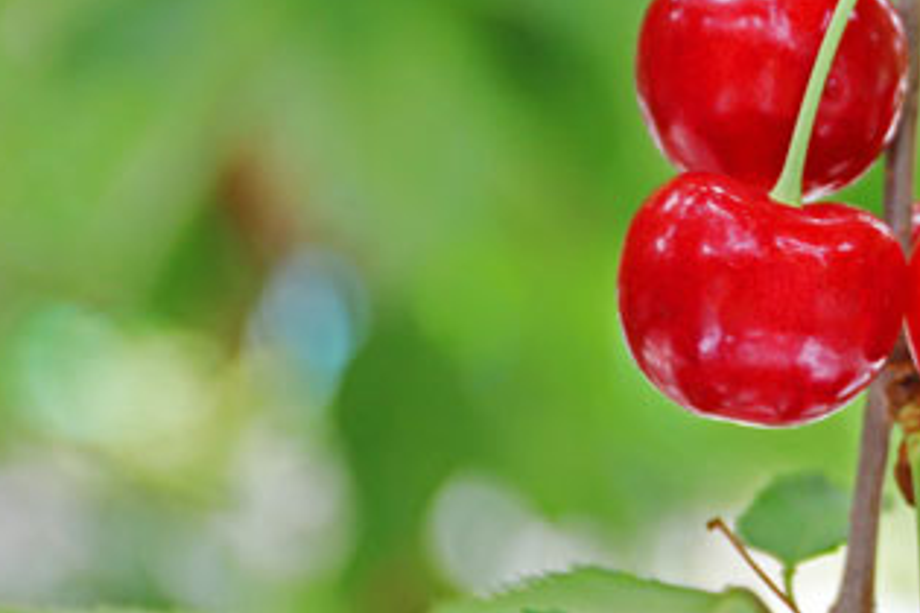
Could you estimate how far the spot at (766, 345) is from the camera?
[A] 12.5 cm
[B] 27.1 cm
[B]
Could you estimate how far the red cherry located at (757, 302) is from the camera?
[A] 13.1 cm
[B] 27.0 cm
[B]
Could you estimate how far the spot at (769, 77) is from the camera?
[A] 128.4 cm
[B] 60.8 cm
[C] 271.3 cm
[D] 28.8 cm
[D]
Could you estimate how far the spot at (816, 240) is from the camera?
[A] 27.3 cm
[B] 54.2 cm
[A]
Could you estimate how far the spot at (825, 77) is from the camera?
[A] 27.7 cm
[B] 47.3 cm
[A]
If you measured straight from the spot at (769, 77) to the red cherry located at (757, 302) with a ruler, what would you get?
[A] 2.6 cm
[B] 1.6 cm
[A]
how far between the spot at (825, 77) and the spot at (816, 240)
1.4 cm.
